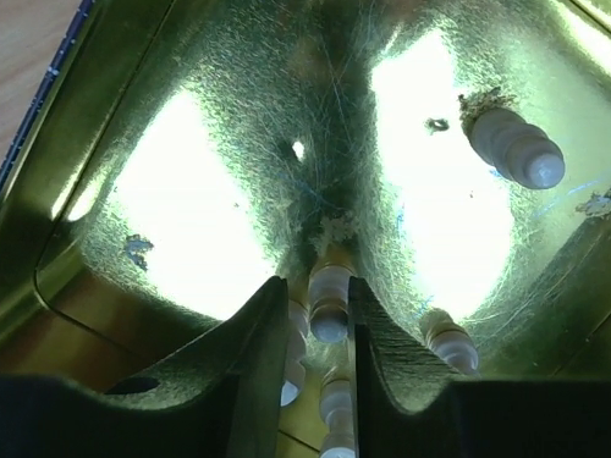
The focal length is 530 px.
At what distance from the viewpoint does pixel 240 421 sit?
0.256 ft

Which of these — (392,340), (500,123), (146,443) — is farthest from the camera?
(500,123)

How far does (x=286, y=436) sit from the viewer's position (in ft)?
0.645

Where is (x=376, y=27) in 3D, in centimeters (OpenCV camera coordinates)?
(2.0, -5.7, 14.5)

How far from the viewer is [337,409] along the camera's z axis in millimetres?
176

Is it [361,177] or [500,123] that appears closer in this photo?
[500,123]

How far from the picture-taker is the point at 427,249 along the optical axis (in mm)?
168

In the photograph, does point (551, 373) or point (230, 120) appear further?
point (551, 373)

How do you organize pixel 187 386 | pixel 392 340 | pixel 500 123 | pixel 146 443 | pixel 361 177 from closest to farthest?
pixel 146 443 < pixel 187 386 < pixel 392 340 < pixel 500 123 < pixel 361 177

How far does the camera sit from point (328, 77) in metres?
0.151

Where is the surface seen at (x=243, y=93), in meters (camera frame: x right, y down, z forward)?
(-0.018, -0.040, 0.154)

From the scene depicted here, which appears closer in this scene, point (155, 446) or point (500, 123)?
point (155, 446)

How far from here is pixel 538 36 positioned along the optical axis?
0.143 metres

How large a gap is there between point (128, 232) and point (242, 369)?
0.102 meters

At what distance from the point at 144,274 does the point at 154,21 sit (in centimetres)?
7.9

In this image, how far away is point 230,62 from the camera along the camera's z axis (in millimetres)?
151

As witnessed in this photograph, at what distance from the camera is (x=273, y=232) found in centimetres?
16.9

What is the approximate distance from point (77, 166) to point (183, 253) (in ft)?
0.136

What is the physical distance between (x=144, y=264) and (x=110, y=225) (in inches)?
0.65

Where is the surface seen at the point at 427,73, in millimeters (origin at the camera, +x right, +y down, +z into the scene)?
(35, -45, 149)

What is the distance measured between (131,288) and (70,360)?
0.093 ft

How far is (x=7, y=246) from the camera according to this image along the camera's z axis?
0.465ft

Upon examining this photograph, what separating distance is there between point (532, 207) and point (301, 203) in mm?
73
